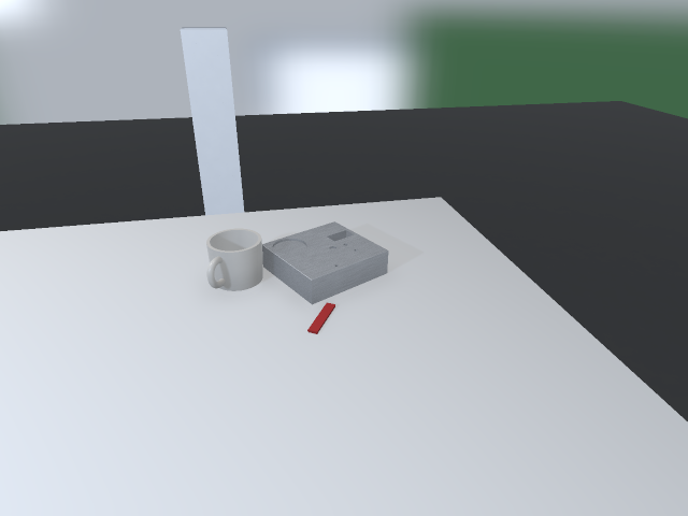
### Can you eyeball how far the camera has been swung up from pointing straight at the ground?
about 62°

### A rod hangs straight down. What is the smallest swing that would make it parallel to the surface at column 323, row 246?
about 90°

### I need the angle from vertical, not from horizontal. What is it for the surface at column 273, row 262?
about 0°

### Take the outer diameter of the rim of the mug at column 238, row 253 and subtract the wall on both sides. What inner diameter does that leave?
about 7 cm

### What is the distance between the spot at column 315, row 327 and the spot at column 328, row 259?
about 12 cm

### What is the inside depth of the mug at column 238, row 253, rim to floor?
about 6 cm

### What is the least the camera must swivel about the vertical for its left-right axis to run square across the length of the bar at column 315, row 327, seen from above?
about 19°

